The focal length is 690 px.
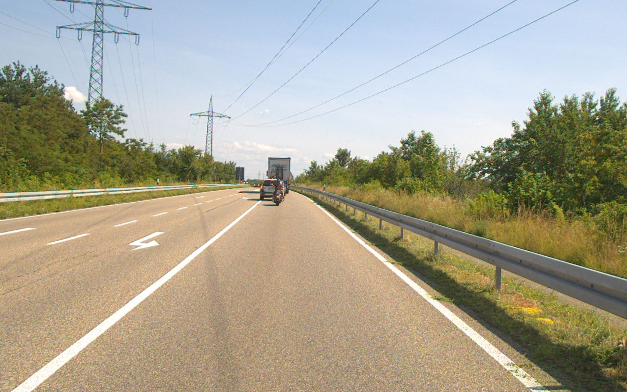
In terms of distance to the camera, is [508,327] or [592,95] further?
[592,95]

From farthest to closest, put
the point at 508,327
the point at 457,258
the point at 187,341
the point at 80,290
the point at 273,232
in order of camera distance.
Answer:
1. the point at 273,232
2. the point at 457,258
3. the point at 80,290
4. the point at 508,327
5. the point at 187,341

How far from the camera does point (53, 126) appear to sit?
5245 cm

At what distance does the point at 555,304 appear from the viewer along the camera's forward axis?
352 inches

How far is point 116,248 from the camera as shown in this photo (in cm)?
1475

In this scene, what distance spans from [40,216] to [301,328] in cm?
2045

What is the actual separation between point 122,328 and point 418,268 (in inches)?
251

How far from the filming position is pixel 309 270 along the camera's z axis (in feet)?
39.0

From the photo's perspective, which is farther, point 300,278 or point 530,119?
point 530,119

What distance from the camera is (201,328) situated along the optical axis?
23.4 feet

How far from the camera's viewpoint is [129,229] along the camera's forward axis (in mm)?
20175

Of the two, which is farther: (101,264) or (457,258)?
(457,258)

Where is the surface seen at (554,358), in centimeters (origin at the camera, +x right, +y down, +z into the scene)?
(209, 134, 602)

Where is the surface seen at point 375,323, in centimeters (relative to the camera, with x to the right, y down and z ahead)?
(67, 131, 750)

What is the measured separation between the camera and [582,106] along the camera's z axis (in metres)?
44.5

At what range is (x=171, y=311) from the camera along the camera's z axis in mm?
8162

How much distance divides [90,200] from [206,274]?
24161 mm

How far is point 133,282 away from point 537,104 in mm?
41139

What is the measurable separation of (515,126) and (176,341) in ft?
127

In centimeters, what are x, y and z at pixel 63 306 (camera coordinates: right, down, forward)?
(-295, 124, 820)

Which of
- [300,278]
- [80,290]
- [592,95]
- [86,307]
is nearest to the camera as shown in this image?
[86,307]

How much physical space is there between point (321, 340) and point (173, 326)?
1669 mm

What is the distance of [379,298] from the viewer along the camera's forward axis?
9.15 meters
